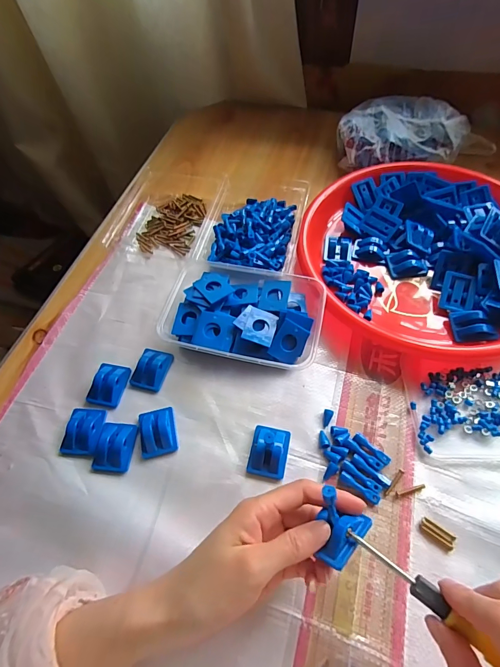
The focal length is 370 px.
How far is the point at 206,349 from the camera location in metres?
0.367

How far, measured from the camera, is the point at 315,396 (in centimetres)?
37.3

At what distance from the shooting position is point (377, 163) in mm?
527

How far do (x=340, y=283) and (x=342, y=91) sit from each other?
452mm

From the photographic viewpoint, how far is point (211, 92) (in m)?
0.701

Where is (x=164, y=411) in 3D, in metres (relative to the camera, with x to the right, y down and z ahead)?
(-0.085, 0.078, 0.366)

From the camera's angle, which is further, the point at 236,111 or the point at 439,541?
the point at 236,111

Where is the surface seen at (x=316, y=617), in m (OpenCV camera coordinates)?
(0.050, 0.214, 0.278)

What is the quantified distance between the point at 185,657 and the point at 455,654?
17.8 centimetres

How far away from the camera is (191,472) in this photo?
338 mm

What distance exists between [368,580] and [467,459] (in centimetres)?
13.9

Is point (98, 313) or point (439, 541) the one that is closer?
point (439, 541)

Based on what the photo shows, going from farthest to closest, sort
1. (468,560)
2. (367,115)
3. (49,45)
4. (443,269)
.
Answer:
(49,45) → (367,115) → (443,269) → (468,560)

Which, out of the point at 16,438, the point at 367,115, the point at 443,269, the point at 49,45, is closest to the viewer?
the point at 16,438

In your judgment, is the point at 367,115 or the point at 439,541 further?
the point at 367,115

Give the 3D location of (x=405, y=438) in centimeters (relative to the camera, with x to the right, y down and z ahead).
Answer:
(14.6, 9.9, 34.6)

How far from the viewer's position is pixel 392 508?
12.44 inches

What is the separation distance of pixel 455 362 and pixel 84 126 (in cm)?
80.9

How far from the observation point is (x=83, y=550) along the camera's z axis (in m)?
0.315

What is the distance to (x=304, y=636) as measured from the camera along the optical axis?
0.273m

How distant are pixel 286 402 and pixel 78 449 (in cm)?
20.5

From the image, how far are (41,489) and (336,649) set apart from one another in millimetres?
278

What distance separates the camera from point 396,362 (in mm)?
389
